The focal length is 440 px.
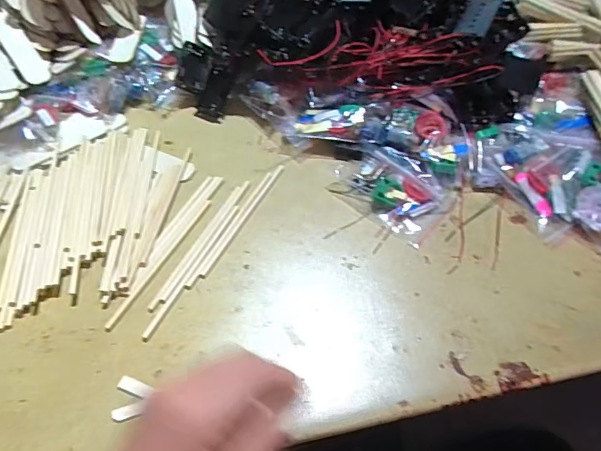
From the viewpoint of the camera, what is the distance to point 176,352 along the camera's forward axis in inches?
13.66

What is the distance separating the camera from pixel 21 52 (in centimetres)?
50.1

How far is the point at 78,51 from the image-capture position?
0.514m

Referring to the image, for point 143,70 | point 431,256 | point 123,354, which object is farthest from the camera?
point 143,70

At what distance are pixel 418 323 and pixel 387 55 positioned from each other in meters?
0.272

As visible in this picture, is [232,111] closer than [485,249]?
No

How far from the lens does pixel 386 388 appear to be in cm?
33.4

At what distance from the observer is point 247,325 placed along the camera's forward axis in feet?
1.187

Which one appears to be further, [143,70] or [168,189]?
[143,70]

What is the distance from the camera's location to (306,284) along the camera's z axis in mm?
388

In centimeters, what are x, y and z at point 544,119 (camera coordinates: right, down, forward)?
(26.3, -11.4, 47.0)

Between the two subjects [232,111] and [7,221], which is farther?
[232,111]

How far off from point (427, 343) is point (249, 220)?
0.640ft

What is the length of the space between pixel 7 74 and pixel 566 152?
602 millimetres

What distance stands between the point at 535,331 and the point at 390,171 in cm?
19.2

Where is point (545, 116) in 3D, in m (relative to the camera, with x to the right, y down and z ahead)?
(0.265, -0.117, 0.472)

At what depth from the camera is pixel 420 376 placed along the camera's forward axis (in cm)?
34.2

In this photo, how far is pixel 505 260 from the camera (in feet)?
1.318

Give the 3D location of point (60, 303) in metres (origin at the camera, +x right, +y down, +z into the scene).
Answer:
(-0.204, 0.066, 0.369)

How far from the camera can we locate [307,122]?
1.564 ft

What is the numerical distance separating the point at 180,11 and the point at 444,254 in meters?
0.427

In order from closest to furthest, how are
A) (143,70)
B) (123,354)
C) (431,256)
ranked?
(123,354) → (431,256) → (143,70)

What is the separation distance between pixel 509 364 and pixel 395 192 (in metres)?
0.180
